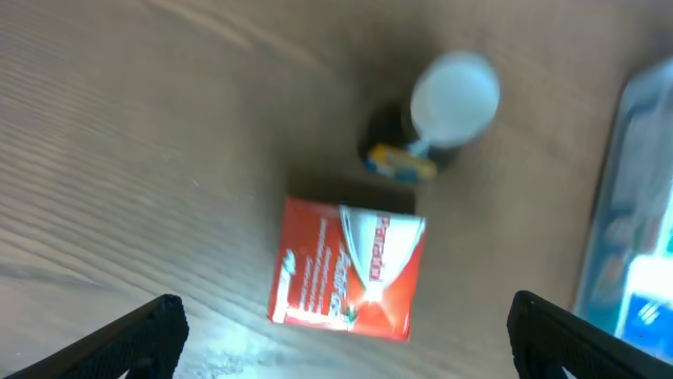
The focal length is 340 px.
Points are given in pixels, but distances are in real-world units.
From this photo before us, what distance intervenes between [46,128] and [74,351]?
0.22 metres

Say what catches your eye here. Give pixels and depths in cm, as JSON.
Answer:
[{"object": "red box", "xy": [350, 267], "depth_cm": 19.5}, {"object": "bottle", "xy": [452, 100], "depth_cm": 13.0}]

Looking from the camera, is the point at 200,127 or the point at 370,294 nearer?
the point at 370,294

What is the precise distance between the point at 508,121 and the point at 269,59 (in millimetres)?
179

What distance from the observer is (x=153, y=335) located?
8.0 cm

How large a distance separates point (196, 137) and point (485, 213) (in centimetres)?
20.7

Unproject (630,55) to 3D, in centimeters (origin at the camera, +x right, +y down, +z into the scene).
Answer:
(23.0, -10.7, 26.8)

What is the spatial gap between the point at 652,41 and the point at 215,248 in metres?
0.37

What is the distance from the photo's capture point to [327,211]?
0.20 metres

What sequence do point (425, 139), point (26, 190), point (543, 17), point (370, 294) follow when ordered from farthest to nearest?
point (543, 17) → point (26, 190) → point (370, 294) → point (425, 139)

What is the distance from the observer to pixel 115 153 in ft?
0.73

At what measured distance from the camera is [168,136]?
227mm

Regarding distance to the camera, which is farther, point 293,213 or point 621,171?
point 621,171

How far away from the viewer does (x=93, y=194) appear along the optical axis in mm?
219

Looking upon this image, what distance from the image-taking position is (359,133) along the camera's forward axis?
0.24 m

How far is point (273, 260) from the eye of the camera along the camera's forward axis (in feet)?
0.74

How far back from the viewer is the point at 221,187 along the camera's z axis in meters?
0.23

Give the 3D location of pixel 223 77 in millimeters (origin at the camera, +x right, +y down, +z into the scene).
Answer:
(-80, -78, 235)
